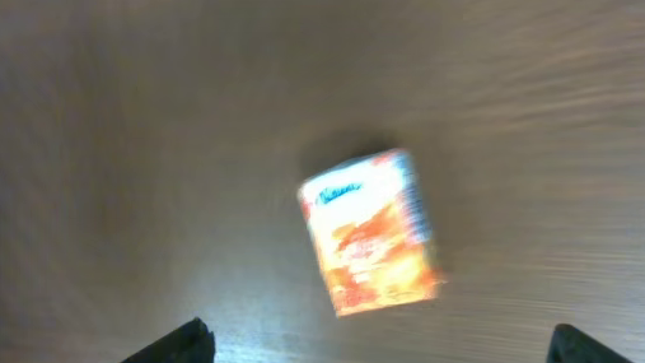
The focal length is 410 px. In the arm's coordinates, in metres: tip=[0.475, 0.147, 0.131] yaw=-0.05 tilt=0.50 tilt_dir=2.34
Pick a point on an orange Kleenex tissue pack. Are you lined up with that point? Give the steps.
Orange Kleenex tissue pack: pixel (360, 199)
Where the gripper would land: (475, 236)
Offset right in the image: about -0.057 m
Offset up in the image: about 0.019 m
Image right, in the arm's axes = (cos(yaw), sin(yaw)) = (cos(-0.05), sin(-0.05)) = (0.999, -0.050)
Image up, in the arm's axes = (-sin(yaw), cos(yaw)) = (0.050, 0.999)
Move = offset right * image right + offset up * image up = -0.057 * (0.999, -0.050) + 0.019 * (0.050, 0.999) = (-0.056, 0.022) m
Goal = tip + move = (0.475, 0.147) + (-0.056, 0.022) = (0.419, 0.169) m
Distance to move = sqrt((-0.056)^2 + 0.022^2) = 0.060 m
Lined up (within 0.02 m)? 0.060 >= 0.02, so no
